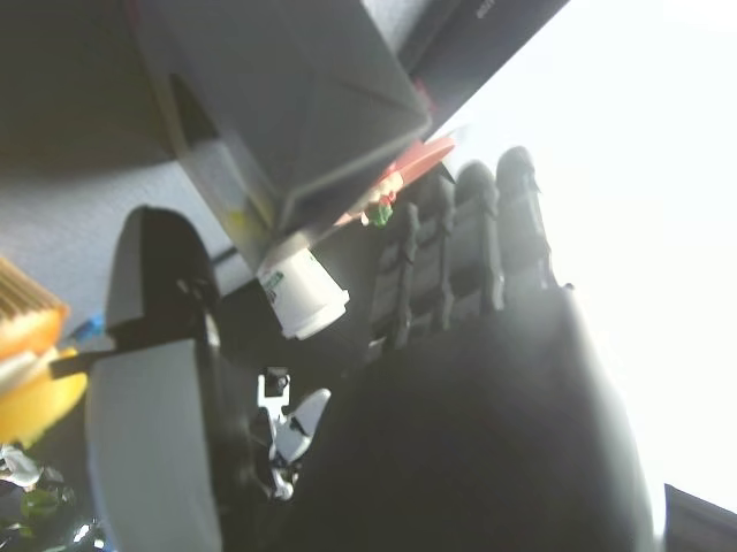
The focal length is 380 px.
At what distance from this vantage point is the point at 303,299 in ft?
1.390
